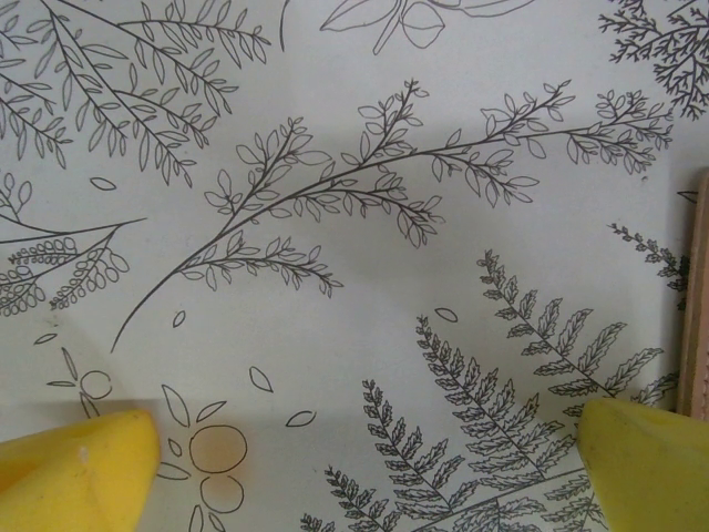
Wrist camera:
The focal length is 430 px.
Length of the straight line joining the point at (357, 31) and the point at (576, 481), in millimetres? Roughly 109mm.
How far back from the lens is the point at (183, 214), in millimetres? Roughly 94mm.
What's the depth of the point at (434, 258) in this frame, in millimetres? Roughly 93mm.
